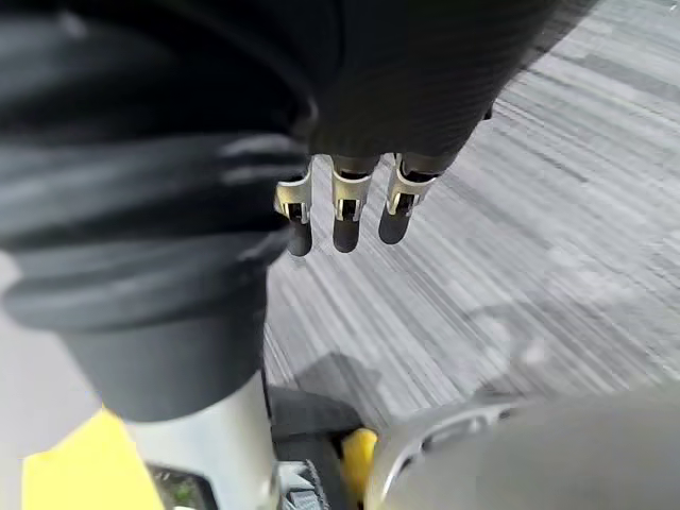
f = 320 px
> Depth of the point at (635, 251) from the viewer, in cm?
46.9
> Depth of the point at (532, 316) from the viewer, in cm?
51.2
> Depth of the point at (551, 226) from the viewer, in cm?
53.7
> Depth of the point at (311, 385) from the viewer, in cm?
68.4
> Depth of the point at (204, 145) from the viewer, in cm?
4.3
